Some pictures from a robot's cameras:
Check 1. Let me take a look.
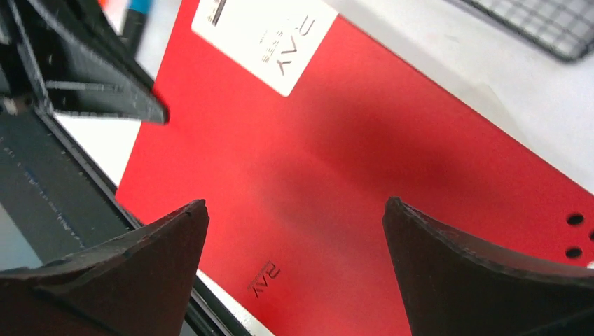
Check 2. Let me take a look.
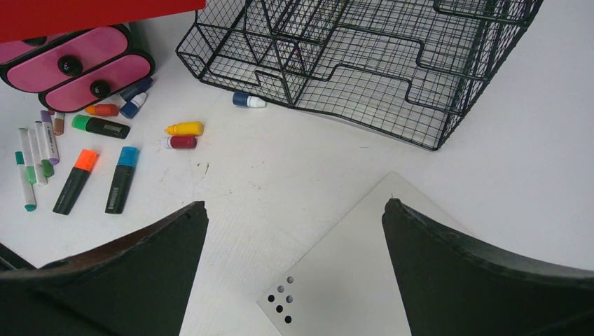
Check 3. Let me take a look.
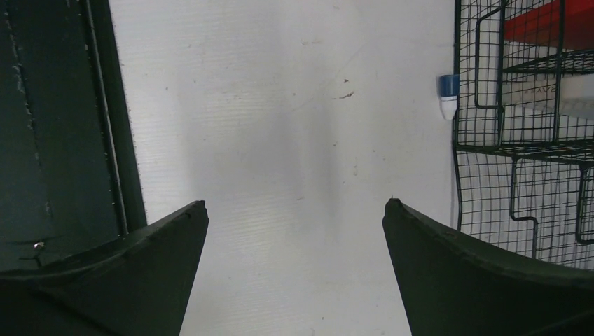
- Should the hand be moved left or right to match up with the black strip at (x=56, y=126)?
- left
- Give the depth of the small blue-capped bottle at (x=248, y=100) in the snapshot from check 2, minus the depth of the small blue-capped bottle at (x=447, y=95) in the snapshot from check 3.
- 12.4 cm
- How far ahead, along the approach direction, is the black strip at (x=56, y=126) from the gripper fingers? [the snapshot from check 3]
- roughly 14.3 cm
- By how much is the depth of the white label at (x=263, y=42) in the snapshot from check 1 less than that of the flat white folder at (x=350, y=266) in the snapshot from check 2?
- 17.3 cm
